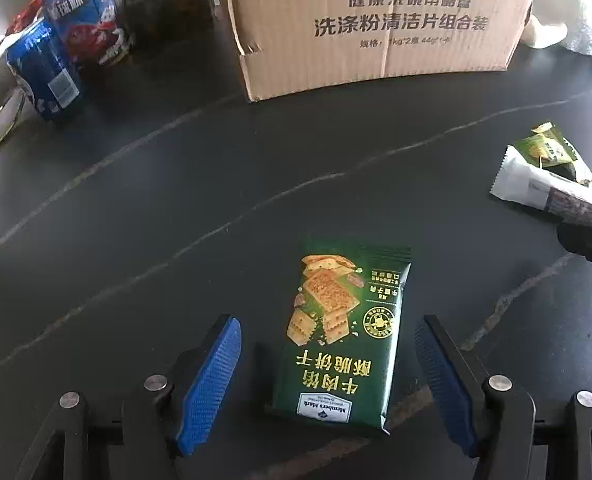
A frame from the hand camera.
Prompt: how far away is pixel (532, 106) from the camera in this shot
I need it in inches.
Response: 8 in

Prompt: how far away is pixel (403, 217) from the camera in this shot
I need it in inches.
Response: 7 in

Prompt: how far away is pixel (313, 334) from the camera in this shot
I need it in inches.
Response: 5 in

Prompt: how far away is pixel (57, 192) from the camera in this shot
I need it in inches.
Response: 8 in

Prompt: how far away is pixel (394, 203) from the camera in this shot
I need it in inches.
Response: 7 in

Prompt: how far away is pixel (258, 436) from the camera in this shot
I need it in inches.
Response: 5 in

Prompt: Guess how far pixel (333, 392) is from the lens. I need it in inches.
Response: 5 in

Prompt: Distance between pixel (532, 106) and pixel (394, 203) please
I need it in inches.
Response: 7 in

